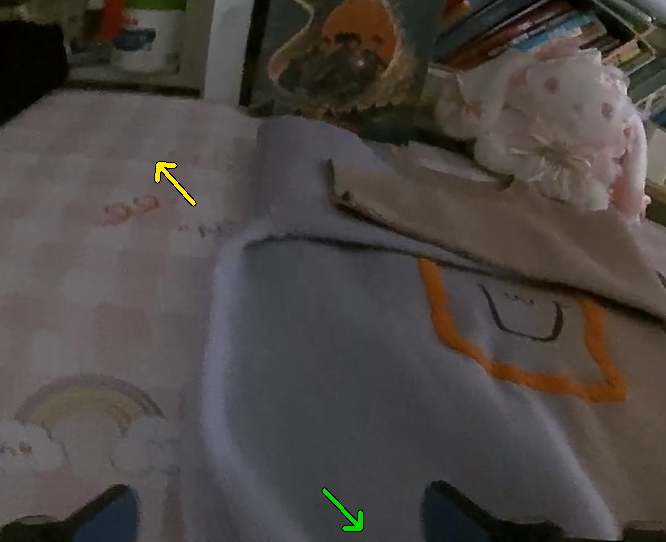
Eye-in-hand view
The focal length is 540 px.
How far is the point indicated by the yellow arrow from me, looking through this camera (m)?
around 0.402 meters
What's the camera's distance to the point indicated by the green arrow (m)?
around 0.190 meters
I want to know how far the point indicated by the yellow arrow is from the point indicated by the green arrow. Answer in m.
around 0.315 meters
